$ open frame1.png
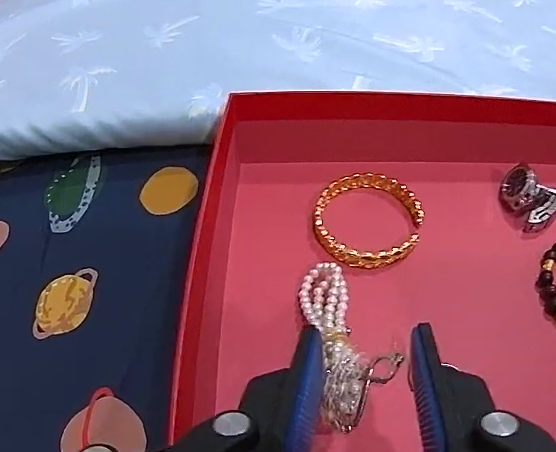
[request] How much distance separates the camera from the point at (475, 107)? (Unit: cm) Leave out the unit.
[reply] 23.4
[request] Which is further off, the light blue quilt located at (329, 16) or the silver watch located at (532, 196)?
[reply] light blue quilt
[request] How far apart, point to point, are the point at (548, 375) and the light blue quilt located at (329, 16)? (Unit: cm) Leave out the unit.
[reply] 29.1
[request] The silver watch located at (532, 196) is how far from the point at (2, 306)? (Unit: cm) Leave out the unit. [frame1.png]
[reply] 29.9
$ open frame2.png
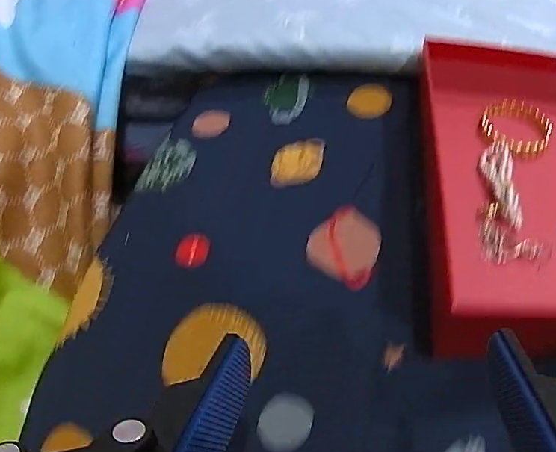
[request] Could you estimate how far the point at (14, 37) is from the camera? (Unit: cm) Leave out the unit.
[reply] 33.4
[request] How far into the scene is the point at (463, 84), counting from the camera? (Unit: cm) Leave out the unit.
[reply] 33.6
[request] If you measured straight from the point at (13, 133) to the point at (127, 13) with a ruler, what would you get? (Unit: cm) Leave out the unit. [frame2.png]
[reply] 17.4
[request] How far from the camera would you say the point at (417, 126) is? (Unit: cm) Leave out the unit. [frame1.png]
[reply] 24.6
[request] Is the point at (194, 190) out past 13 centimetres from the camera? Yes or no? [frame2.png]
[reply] yes
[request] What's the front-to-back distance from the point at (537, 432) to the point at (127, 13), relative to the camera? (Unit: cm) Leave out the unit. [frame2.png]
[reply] 32.9
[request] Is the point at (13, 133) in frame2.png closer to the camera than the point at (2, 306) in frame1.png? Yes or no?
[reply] no
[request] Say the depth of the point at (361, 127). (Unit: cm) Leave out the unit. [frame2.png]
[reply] 32.9
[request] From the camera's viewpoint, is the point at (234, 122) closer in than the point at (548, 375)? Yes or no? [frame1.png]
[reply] no
